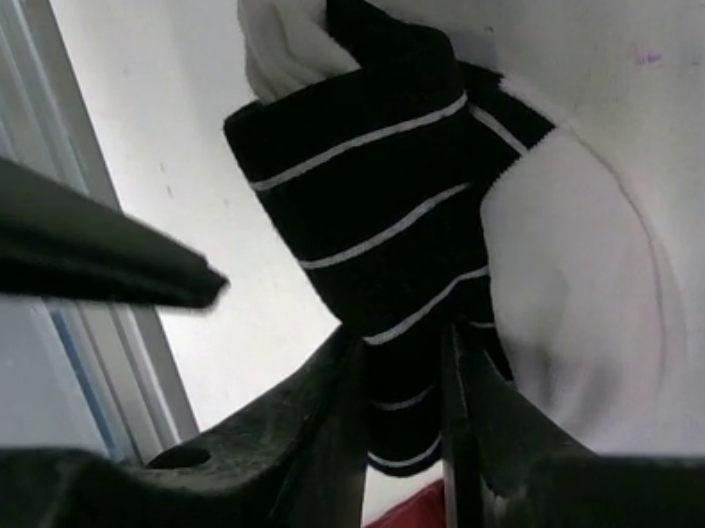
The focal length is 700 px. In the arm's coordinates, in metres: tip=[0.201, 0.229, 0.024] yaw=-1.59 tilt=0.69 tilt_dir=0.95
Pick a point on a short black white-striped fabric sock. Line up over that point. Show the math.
Short black white-striped fabric sock: at (364, 175)
Spot straight below the gripper: (453, 293)
Offset right in the image: about 0.004 m
Offset up in the image: about 0.042 m
Image right, in the arm's axes = (cos(yaw), sin(yaw)) = (cos(-1.59), sin(-1.59)) = (-0.019, -1.000)
Image up, in the arm's axes = (-sin(yaw), cos(yaw)) = (1.000, -0.019)
Move = offset right * image right + offset up * image up = 0.004 * (-0.019, -1.000) + 0.042 * (1.000, -0.019) = (0.042, -0.005) m
New position = tip + move = (0.201, 0.229) + (0.042, -0.005) = (0.243, 0.224) m
Distance to move = sqrt(0.042^2 + (-0.005)^2) = 0.042 m
Lined up to begin with (within 0.02 m)? 0.042 >= 0.02, so no
